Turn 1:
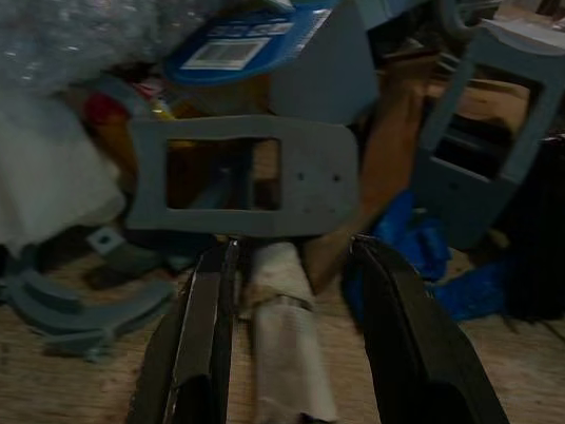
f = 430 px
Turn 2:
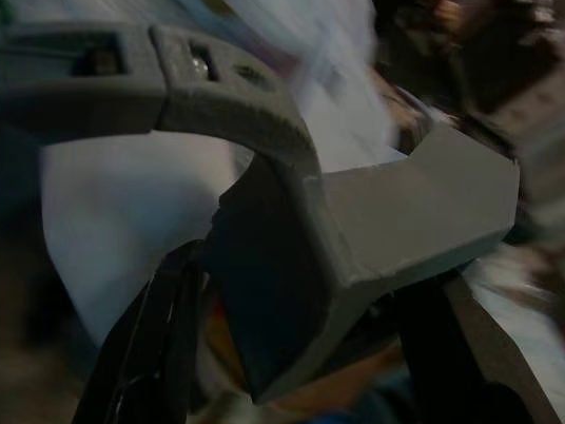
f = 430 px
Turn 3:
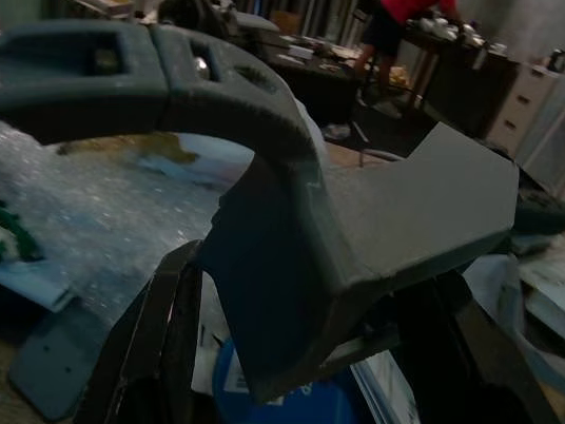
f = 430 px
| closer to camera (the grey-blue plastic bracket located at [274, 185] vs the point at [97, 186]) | The grey-blue plastic bracket located at [274, 185]. |
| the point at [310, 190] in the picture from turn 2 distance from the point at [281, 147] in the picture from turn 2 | 10 millimetres. |
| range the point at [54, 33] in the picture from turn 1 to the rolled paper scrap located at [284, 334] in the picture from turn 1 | 128 millimetres. |
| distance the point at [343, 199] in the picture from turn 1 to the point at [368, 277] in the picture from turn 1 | 79 millimetres. |
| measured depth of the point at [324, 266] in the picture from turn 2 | 69 millimetres. |
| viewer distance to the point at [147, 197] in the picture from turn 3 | 237 millimetres. |
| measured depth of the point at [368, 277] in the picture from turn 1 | 98 millimetres. |
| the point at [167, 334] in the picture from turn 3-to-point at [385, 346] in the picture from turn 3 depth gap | 23 millimetres. |
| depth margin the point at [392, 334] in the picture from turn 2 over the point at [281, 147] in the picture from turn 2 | 31 millimetres. |
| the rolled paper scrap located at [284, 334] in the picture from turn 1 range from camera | 155 millimetres. |
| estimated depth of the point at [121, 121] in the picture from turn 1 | 163 millimetres. |
